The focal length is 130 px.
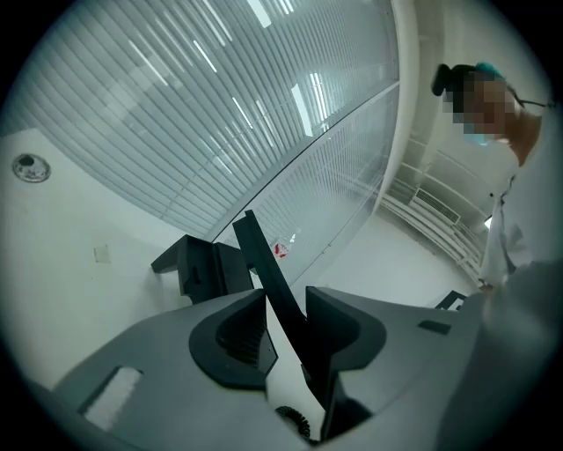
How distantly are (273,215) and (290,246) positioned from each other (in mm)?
172

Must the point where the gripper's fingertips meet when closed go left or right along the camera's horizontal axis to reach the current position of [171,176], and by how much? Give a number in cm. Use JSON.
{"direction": "left", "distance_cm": 25.9}

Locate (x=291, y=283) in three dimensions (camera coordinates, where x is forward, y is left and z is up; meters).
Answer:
(1.272, -0.094, -0.588)

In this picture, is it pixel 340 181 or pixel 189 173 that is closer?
pixel 189 173

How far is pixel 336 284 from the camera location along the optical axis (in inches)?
79.32

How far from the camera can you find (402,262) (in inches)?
73.87

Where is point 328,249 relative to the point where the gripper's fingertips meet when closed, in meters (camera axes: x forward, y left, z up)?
(1.282, -0.498, -0.218)

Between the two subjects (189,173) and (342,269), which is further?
(342,269)

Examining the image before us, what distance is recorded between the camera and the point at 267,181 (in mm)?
400

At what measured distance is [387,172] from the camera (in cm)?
140.4

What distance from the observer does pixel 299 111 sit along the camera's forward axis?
13.48 inches

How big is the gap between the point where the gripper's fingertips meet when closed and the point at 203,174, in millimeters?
326

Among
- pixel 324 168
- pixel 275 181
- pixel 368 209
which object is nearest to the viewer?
pixel 275 181

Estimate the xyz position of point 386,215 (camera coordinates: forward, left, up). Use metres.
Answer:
(2.303, -2.133, 0.196)

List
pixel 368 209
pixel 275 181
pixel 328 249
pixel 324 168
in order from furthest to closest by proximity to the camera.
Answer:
pixel 368 209 → pixel 328 249 → pixel 324 168 → pixel 275 181

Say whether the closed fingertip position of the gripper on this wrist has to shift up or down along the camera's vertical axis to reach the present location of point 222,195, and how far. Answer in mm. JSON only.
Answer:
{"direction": "up", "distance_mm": 139}

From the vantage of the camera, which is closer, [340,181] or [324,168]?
[324,168]

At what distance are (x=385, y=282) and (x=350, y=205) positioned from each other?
1.786 m

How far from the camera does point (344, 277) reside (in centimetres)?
203.1

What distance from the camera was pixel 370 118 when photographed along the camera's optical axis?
0.593 metres

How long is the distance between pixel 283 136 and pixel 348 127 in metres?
0.410

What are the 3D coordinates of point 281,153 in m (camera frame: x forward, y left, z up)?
(0.403, 0.004, 0.233)

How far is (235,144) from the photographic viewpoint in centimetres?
29.6

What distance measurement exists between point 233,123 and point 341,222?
45.91 inches

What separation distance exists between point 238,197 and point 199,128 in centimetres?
22.2

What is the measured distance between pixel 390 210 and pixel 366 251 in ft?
3.088

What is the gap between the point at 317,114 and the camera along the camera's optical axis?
0.384 meters
